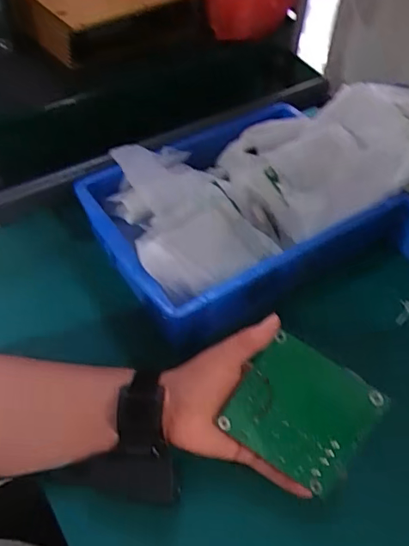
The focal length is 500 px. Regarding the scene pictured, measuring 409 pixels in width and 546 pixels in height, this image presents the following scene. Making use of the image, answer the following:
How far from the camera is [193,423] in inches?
15.39

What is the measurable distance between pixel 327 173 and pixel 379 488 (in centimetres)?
27.9

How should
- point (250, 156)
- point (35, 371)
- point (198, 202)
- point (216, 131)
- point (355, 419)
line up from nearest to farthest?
1. point (355, 419)
2. point (35, 371)
3. point (198, 202)
4. point (250, 156)
5. point (216, 131)

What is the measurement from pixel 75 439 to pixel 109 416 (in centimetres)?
3.2

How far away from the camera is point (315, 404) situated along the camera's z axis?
380 mm

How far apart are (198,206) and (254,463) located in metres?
0.218

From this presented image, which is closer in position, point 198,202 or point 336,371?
point 336,371

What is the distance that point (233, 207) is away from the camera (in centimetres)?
45.5

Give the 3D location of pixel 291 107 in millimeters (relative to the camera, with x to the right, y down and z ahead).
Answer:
(107, -202, 614)

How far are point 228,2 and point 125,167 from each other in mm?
291

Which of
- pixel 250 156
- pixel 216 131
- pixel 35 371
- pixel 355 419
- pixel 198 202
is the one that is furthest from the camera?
pixel 216 131

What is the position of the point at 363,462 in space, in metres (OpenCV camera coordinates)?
(0.128, 0.152, 0.422)

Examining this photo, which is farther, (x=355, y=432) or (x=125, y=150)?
(x=125, y=150)

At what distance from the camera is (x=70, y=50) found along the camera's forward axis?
54.5 cm

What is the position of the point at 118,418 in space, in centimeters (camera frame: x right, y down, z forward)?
(-6.8, 11.3, 39.8)

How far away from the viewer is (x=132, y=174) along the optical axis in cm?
47.7

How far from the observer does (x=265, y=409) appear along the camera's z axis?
385mm

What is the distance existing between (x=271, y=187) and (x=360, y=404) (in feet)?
0.744

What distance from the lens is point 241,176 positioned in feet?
1.709

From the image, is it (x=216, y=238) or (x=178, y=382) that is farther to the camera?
(x=216, y=238)

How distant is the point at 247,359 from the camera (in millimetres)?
383

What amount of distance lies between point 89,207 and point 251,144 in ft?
0.594

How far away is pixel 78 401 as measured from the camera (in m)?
0.404
